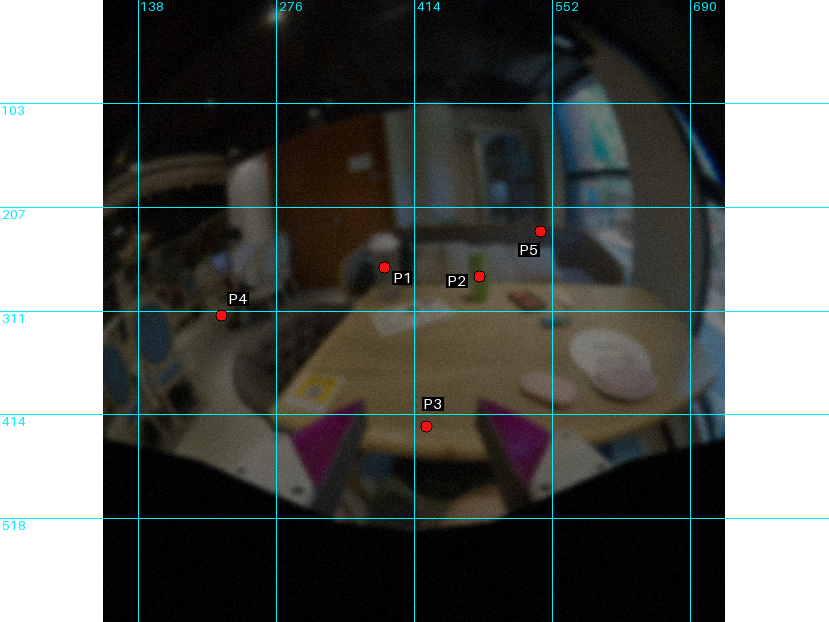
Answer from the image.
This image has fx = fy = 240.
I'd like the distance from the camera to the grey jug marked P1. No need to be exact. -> 29 inches
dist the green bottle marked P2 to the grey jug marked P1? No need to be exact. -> 11 inches
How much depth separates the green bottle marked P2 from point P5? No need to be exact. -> 32 inches
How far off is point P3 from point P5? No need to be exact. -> 64 inches
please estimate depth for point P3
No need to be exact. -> 13 inches
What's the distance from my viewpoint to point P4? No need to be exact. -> 114 inches
